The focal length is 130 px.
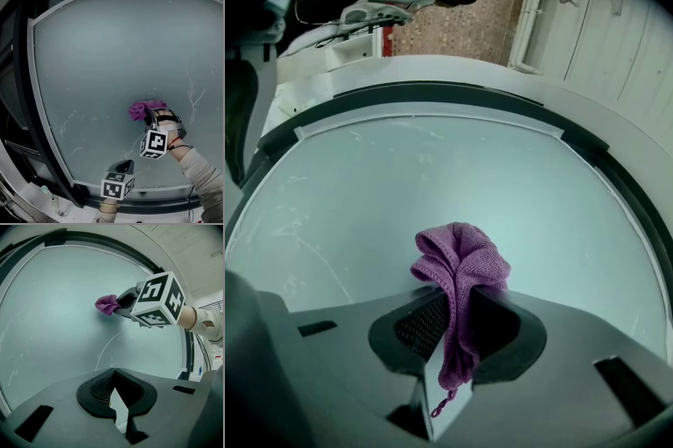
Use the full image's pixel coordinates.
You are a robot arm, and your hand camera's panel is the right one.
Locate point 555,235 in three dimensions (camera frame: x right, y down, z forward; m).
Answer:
(0.156, 0.017, 0.160)

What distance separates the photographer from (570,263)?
0.443ft

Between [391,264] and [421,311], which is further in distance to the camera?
[391,264]

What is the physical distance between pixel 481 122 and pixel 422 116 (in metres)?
0.220

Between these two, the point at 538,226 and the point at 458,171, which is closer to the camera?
the point at 538,226

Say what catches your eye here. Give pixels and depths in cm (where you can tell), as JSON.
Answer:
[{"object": "cloth", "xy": [461, 258], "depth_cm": 10.8}, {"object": "glass", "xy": [400, 175]}]

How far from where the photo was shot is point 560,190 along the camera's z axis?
0.220 metres

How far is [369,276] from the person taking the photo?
12.1 centimetres

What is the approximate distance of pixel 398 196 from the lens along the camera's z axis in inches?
7.08

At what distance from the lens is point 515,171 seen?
0.235m

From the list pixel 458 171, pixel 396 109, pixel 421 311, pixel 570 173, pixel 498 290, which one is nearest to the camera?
pixel 421 311

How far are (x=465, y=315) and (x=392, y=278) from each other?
7.8 centimetres

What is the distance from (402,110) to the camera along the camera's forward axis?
0.387 metres

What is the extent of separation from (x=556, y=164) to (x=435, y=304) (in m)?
0.431

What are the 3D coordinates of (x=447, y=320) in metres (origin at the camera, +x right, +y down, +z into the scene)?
(-0.002, 0.077, 0.092)

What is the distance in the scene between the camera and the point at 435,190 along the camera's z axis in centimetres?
19.0

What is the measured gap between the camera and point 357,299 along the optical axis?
10.8 cm

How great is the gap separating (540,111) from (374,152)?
2.151 feet
